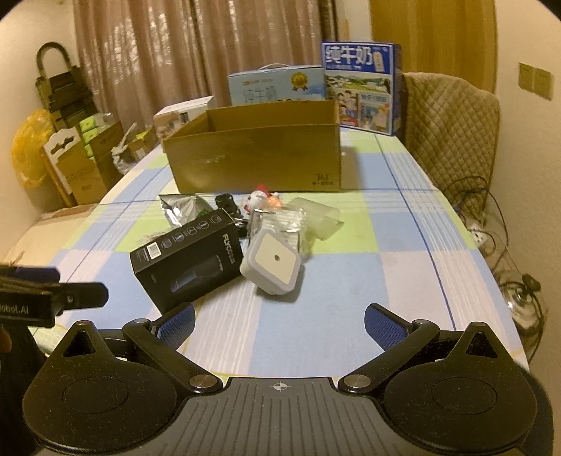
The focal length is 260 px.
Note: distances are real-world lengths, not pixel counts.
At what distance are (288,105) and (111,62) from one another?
1.741m

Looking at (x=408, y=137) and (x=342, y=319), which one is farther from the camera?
(x=408, y=137)

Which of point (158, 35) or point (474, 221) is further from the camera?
point (158, 35)

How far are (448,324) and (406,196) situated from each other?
268 millimetres

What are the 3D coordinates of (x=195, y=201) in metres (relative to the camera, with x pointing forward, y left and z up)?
(0.406, 0.136, 0.067)

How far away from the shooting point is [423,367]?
0.186ft

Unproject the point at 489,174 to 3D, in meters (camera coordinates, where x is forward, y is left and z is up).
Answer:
(0.746, -0.807, 0.262)

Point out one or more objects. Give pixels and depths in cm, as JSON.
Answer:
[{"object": "grey-white plug adapter", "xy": [273, 263], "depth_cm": 29.0}, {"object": "silver foil bag", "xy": [180, 206], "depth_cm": 42.8}, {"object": "black product box", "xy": [189, 260], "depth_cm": 27.8}, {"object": "quilted chair", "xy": [453, 118], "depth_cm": 66.8}, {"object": "open brown cardboard box", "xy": [256, 158], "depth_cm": 44.4}]

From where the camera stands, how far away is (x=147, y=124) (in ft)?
5.263

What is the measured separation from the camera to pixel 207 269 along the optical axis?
299 mm

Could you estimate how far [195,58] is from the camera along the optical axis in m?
1.270

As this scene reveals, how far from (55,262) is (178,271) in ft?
1.245

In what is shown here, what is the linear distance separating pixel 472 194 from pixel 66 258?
4.164ft

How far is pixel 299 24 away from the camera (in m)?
1.146

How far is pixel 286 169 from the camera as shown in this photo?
0.451 meters

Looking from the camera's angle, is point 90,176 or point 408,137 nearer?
point 408,137

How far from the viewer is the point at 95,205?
3.826 ft

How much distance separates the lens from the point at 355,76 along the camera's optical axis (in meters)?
0.614
